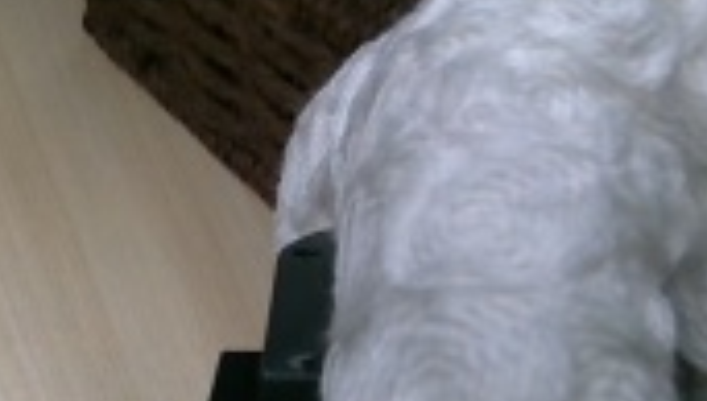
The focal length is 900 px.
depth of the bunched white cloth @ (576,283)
It's 0.067 m away.
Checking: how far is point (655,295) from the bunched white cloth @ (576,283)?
That's roughly 0.010 m.
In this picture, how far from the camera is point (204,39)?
Maybe 0.201 m.
